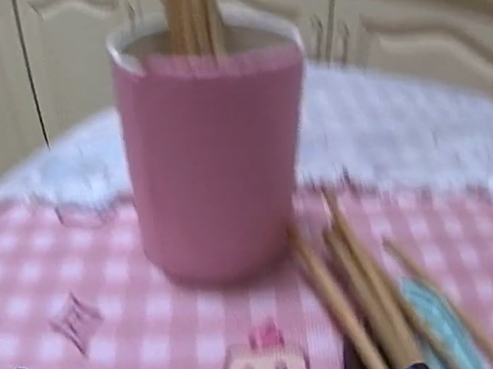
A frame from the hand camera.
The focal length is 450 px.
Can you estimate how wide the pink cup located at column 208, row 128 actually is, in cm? 7.1
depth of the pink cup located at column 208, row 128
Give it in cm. 15.6
